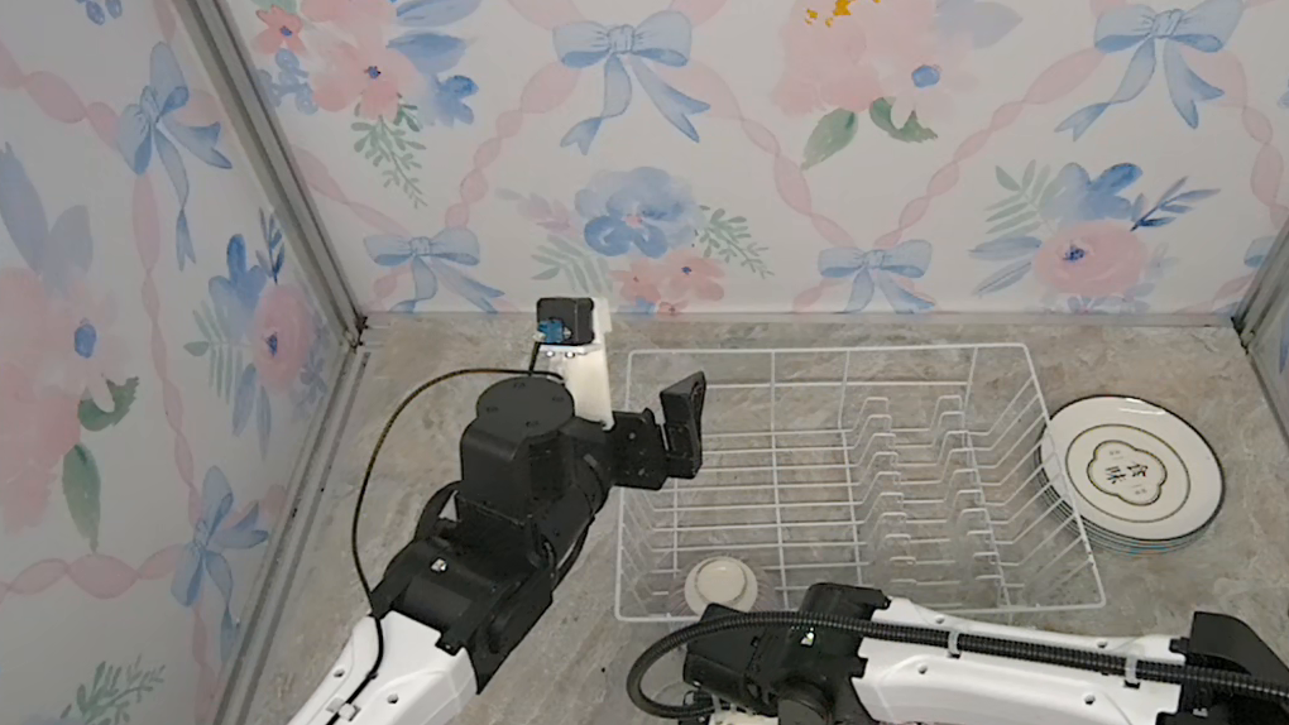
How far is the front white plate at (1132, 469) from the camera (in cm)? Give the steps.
True size ≈ 19.4 cm
Opposite edges: (1045, 469), (1220, 469)
Apparent size = 1220 - 1045 = 175 px
Focal length ≈ 940 px
Distance = focal length * true size / apparent size = 940 * 19.4 / 175 = 104.2 cm
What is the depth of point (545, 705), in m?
0.91
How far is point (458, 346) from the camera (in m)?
1.20
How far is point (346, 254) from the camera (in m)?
1.19
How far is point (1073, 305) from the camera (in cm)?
126.4
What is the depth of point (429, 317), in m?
1.24
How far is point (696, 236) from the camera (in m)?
1.17
